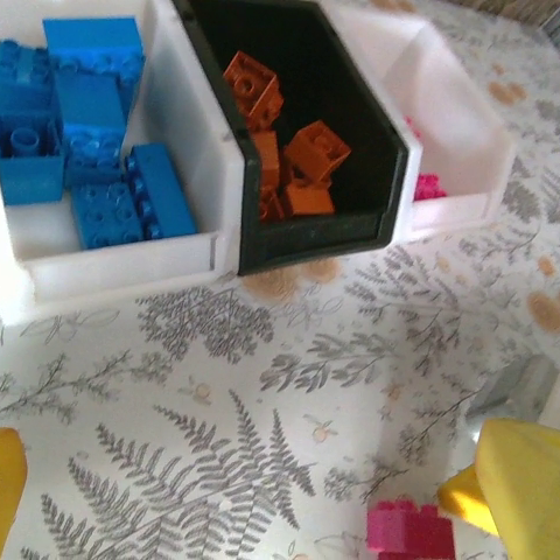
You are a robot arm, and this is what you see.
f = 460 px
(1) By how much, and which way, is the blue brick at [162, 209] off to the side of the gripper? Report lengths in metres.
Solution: Left 0.05 m
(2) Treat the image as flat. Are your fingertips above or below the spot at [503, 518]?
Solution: Above
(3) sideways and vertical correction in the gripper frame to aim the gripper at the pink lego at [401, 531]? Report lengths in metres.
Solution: Right 0.08 m, down 0.14 m
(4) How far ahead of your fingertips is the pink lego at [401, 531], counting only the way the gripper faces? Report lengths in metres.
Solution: 0.08 m
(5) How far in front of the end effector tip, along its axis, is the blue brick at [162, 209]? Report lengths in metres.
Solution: 0.17 m
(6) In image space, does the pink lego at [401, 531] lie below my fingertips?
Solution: Yes
